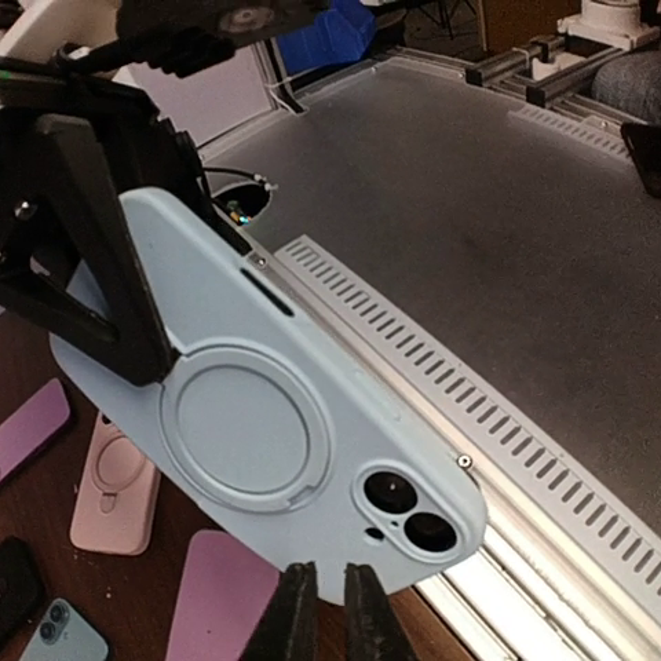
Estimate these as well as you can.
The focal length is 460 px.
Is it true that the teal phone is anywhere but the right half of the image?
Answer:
Yes
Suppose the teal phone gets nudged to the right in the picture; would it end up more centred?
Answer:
Yes
